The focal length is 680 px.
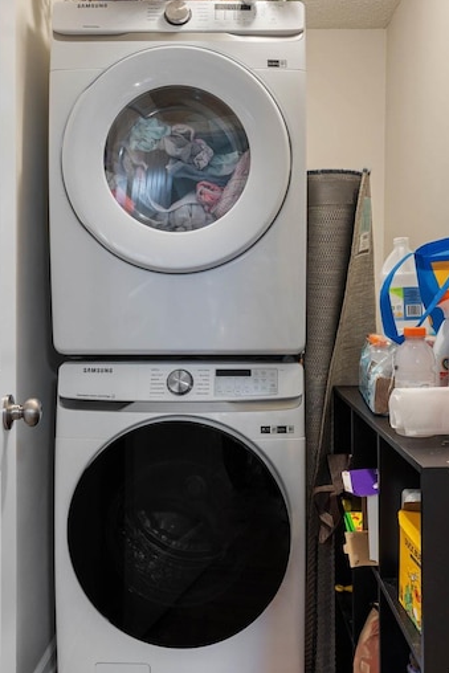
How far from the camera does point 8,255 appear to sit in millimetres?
1167

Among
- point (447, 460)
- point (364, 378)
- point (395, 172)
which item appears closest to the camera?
point (447, 460)

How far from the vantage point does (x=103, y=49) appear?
1713 mm

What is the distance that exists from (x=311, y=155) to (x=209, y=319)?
1582 millimetres

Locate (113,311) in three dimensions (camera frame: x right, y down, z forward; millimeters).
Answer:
(-282, -64, 1735)

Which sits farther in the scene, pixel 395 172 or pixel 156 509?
pixel 395 172

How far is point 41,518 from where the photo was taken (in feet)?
6.37

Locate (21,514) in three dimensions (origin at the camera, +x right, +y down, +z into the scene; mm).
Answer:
(-518, 454, 1773)

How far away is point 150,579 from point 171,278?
754 mm

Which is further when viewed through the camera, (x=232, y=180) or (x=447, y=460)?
(x=232, y=180)

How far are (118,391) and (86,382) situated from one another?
0.29ft

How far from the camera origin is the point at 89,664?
1775 mm

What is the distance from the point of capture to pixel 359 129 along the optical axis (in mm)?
3016

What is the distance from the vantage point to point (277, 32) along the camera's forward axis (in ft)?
5.56

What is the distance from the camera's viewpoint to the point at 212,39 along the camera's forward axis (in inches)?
67.1

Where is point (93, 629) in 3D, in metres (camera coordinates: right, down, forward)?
(-0.33, 0.74, 1.76)

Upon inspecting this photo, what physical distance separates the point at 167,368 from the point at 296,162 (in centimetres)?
62

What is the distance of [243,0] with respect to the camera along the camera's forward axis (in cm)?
168

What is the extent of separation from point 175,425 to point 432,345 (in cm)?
69

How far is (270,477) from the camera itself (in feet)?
5.56

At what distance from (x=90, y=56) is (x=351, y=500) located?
50.9 inches

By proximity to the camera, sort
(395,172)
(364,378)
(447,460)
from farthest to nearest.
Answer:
(395,172)
(364,378)
(447,460)
